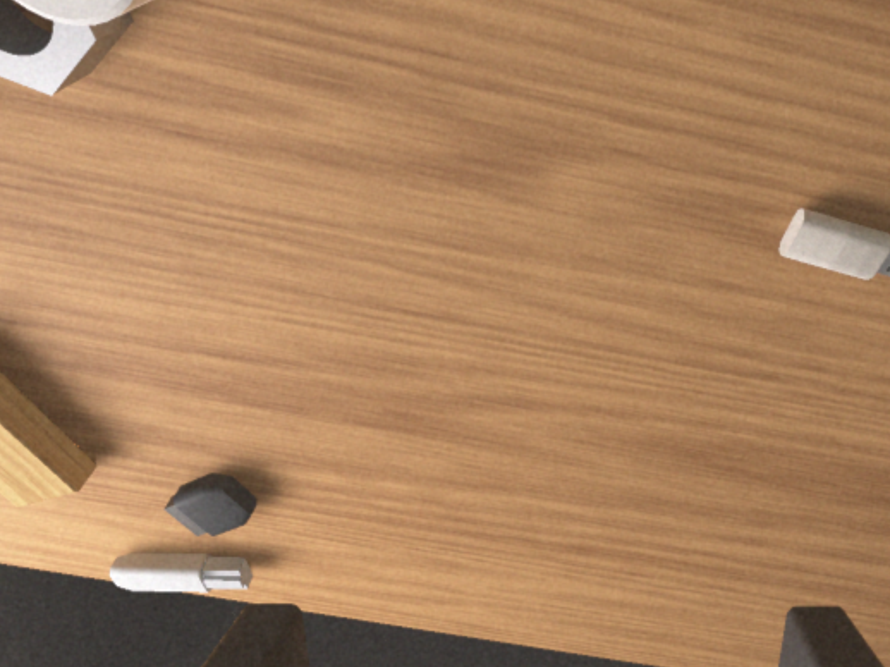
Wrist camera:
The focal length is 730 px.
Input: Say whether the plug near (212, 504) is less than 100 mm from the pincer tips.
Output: nope
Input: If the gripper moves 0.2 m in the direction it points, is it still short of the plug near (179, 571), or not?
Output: nope
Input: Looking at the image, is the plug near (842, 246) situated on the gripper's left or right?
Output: To grasp the plug near (842, 246), the jaws have to slide right.
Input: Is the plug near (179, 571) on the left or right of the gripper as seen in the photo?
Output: Measured against the claw, the plug near (179, 571) lies left.
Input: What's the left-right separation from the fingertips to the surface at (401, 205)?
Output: Measured sideways from the fingers, the position of the surface at (401, 205) is 3.8 cm left.
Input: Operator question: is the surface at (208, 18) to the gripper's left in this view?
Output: yep
